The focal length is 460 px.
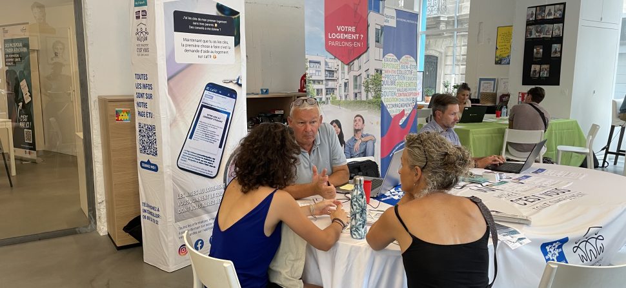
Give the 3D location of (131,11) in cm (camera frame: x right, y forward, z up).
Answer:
(-133, 340, 98)

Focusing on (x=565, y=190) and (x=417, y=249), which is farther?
(x=565, y=190)

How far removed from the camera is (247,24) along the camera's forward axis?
20.7 ft

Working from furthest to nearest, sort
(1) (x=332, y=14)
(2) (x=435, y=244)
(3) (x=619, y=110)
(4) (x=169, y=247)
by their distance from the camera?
(3) (x=619, y=110), (1) (x=332, y=14), (4) (x=169, y=247), (2) (x=435, y=244)

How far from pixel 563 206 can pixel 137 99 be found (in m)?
2.97

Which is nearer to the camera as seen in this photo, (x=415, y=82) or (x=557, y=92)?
(x=415, y=82)

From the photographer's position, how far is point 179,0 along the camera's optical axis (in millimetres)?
3264

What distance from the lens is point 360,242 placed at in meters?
1.95

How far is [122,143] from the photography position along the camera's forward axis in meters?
3.94

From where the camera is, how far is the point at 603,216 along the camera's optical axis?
2.35 meters

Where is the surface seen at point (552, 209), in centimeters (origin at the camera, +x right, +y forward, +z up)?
(126, 242, -34)

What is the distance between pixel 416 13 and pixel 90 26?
138 inches

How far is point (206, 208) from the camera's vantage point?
3.70m

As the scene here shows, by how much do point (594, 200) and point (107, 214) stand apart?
3905 mm

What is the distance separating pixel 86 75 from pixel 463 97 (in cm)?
534

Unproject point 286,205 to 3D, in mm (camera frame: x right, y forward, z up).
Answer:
(-111, 1926, -256)

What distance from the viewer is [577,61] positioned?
26.0 ft

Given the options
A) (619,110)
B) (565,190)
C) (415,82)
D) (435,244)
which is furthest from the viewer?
(619,110)

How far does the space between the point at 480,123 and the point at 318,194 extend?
4759mm

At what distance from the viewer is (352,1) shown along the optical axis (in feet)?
15.2

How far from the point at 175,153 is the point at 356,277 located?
199cm

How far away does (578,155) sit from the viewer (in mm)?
7027

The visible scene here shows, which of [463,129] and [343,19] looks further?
[463,129]
